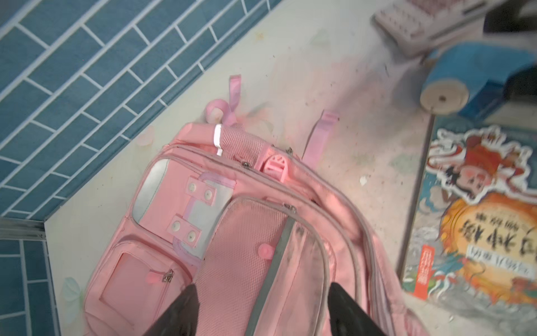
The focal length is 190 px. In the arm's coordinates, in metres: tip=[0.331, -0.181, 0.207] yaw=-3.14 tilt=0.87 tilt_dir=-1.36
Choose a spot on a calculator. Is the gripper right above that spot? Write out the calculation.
Calculator: at (424, 23)
Spot straight below the gripper: (285, 277)
Offset right in the picture ~ 0.233 m
Offset up in the picture ~ 0.337 m
Picture right, in the arm's axes = (cos(yaw), sin(yaw)) = (cos(-3.14), sin(-3.14)) = (-1.000, -0.002)
Picture up, in the arm's axes = (-sin(yaw), cos(yaw)) = (0.002, -1.000)
Move = offset right * picture right + offset up * picture up = 0.233 * (-1.000, -0.002) + 0.337 * (0.002, -1.000) = (-0.232, -0.337) m
New position = tip + move = (0.331, -0.181) + (-0.232, -0.337) = (0.099, -0.518) m
Distance to move = sqrt((-0.232)**2 + (-0.337)**2) = 0.409 m
Lined up (within 0.02 m)? 0.409 >= 0.02, so no
